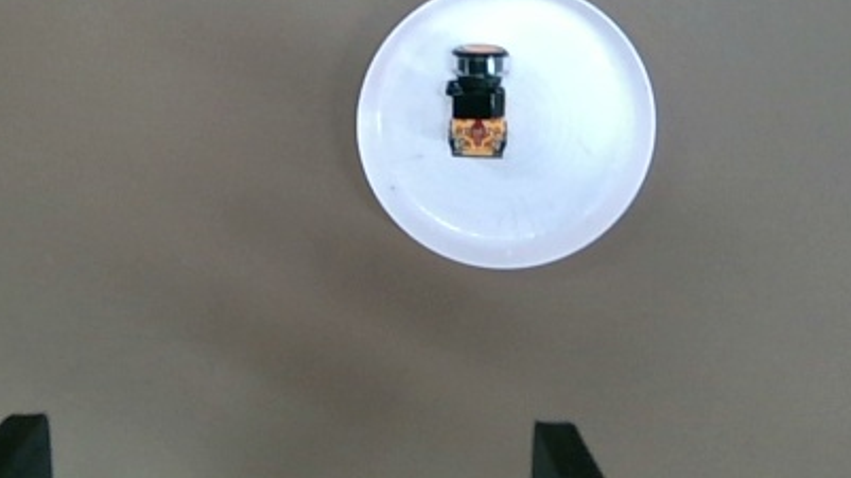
### sideways offset the white plate seen at 520,211 vs gripper
4.9 inches to the right

### depth from camera for the white plate seen at 520,211
21.2 inches

